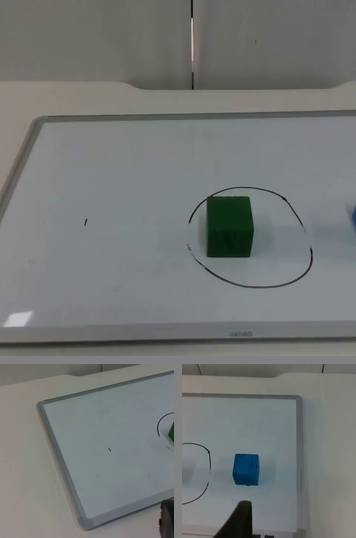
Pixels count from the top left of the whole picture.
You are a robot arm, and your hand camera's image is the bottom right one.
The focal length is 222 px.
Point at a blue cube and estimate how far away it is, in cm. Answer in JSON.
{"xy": [246, 469], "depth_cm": 44.0}
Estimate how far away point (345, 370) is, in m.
0.686
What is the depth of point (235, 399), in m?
0.625
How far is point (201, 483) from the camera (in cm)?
48.8
